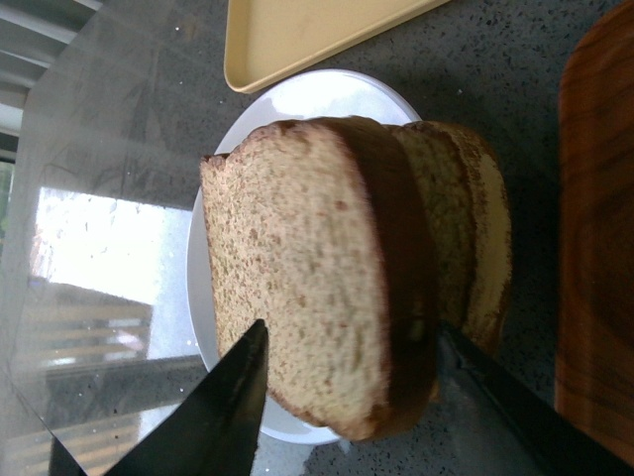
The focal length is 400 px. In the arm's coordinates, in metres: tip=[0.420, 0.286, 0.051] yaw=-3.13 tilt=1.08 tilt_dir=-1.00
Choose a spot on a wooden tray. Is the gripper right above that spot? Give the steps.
Wooden tray: pixel (595, 351)
Spot straight below the gripper: (367, 333)
Gap right in the image ≈ 0.037 m
Gap up in the image ≈ -0.002 m
Image right, in the arm's axes = (cos(yaw), sin(yaw)) = (cos(-3.13), sin(-3.13)) = (-1.000, -0.012)
Image up, in the arm's axes = (-sin(yaw), cos(yaw)) = (0.012, -1.000)
Move = gap right × image right + gap up × image up = 0.037 × (-1.000, -0.012) + (-0.002) × (0.012, -1.000) = (-0.037, 0.002) m
Target = tip + move = (0.420, 0.286) + (-0.037, 0.002) = (0.383, 0.288) m
Length of the move = √((-0.037)² + 0.002²) = 0.037 m
Lined up (within 0.02 m)? 0.037 ≥ 0.02, so no
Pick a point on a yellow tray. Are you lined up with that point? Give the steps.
Yellow tray: pixel (275, 37)
Spot straight below the gripper: (367, 333)
Gap right in the image ≈ -0.116 m
Gap up in the image ≈ 0.224 m
Image right, in the arm's axes = (cos(yaw), sin(yaw)) = (cos(-3.13), sin(-3.13)) = (-1.000, -0.012)
Image up, in the arm's axes = (-sin(yaw), cos(yaw)) = (0.012, -1.000)
Move = gap right × image right + gap up × image up = -0.116 × (-1.000, -0.012) + 0.224 × (0.012, -1.000) = (0.119, -0.223) m
Target = tip + move = (0.420, 0.286) + (0.119, -0.223) = (0.539, 0.063) m
Length of the move = √(0.119² + (-0.223)²) = 0.253 m
Lined up (within 0.02 m)? 0.253 ≥ 0.02, so no
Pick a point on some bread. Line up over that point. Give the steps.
Bread: pixel (322, 252)
Spot straight below the gripper: (367, 333)
Gap right in the image ≈ -0.013 m
Gap up in the image ≈ 0.024 m
Image right, in the arm's axes = (cos(yaw), sin(yaw)) = (cos(-3.13), sin(-3.13)) = (-1.000, -0.012)
Image up, in the arm's axes = (-sin(yaw), cos(yaw)) = (0.012, -1.000)
Move = gap right × image right + gap up × image up = -0.013 × (-1.000, -0.012) + 0.024 × (0.012, -1.000) = (0.013, -0.024) m
Target = tip + move = (0.420, 0.286) + (0.013, -0.024) = (0.433, 0.262) m
Length of the move = √(0.013² + (-0.024)²) = 0.027 m
Lined up already (within 0.02 m)? 0.027 ≥ 0.02, so no
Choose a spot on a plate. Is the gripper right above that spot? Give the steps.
Plate: pixel (335, 93)
Spot straight below the gripper: (367, 333)
Gap right in the image ≈ -0.052 m
Gap up in the image ≈ 0.135 m
Image right, in the arm's axes = (cos(yaw), sin(yaw)) = (cos(-3.13), sin(-3.13)) = (-1.000, -0.012)
Image up, in the arm's axes = (-sin(yaw), cos(yaw)) = (0.012, -1.000)
Move = gap right × image right + gap up × image up = -0.052 × (-1.000, -0.012) + 0.135 × (0.012, -1.000) = (0.054, -0.134) m
Target = tip + move = (0.420, 0.286) + (0.054, -0.134) = (0.474, 0.152) m
Length of the move = √(0.054² + (-0.134)²) = 0.144 m
Lined up (within 0.02 m)? 0.144 ≥ 0.02, so no
